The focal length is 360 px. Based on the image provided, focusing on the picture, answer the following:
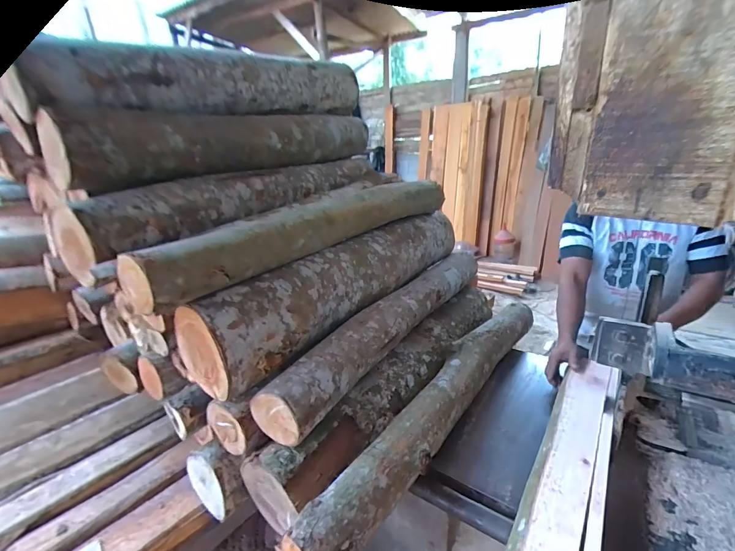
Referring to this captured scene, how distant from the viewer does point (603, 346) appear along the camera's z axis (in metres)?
0.773

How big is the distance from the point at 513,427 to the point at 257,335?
0.734m

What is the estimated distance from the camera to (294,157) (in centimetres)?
121.5

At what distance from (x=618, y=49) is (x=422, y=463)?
0.756 m

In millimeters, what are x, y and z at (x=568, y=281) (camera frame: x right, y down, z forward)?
(687, 20, 1235)

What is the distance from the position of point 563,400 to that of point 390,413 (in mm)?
461

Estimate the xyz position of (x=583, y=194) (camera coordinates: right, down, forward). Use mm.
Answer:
(230, -86, 384)

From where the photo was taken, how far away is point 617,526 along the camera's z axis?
2.567 ft

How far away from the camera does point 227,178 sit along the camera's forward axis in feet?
3.251

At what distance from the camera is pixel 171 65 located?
2.936 ft

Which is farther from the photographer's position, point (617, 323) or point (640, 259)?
point (640, 259)

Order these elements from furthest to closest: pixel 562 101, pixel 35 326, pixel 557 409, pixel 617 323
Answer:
pixel 35 326
pixel 557 409
pixel 617 323
pixel 562 101

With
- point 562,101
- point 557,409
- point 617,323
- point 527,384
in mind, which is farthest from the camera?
point 527,384

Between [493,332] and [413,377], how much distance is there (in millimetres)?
338

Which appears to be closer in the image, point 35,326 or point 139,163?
point 139,163

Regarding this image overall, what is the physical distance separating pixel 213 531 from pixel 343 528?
50.9cm

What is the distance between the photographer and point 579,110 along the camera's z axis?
36.5 centimetres

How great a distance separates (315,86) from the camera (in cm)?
131.5

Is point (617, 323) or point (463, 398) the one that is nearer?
point (617, 323)

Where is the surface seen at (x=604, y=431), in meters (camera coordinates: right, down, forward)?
(0.553, 0.364, 0.843)

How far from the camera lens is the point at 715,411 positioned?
1.014 m

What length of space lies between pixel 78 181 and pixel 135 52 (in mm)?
333

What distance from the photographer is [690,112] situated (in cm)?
31.8
